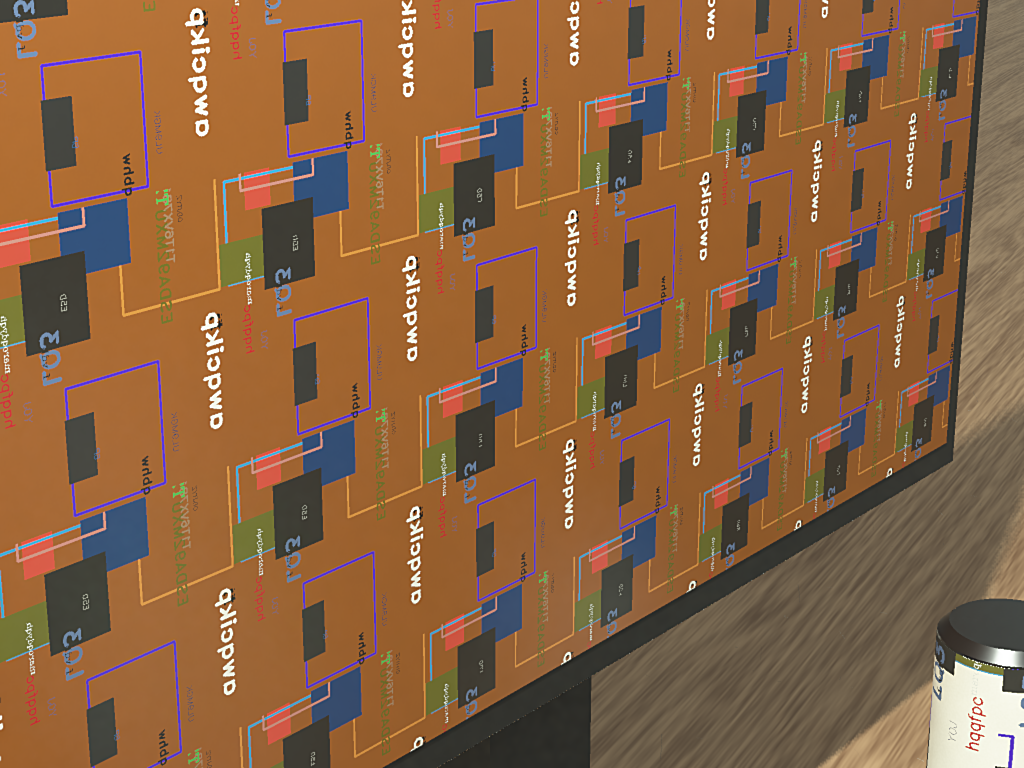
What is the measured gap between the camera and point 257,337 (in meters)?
0.48

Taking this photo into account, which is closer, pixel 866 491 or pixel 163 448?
pixel 163 448

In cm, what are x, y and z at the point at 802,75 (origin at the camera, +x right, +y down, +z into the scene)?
(10.2, -10.8, 66.5)

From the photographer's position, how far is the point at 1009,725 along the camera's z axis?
66.5 cm

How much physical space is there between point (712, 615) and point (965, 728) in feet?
1.10

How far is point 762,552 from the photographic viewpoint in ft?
2.33

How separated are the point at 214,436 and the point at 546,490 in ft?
0.48

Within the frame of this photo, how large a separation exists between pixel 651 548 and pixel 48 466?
266mm

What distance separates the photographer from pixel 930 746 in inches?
27.39

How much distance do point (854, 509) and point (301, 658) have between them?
12.50 inches

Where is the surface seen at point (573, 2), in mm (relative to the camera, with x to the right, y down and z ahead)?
(18, -111, 554)

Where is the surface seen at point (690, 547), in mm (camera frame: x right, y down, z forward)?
(63, 57, 668)

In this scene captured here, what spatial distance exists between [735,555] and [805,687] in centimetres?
25.5

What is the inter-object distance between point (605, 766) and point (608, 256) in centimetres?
33.5

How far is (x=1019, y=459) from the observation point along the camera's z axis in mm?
1235

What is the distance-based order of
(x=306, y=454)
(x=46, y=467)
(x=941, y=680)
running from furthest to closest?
(x=941, y=680) → (x=306, y=454) → (x=46, y=467)

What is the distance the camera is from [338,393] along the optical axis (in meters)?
0.51

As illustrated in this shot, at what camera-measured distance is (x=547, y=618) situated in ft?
1.99

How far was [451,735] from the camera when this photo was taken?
0.58 m

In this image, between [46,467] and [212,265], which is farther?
[212,265]

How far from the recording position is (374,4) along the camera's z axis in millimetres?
488

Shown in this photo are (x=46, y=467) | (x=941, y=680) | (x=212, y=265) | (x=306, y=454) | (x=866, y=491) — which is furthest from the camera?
(x=866, y=491)
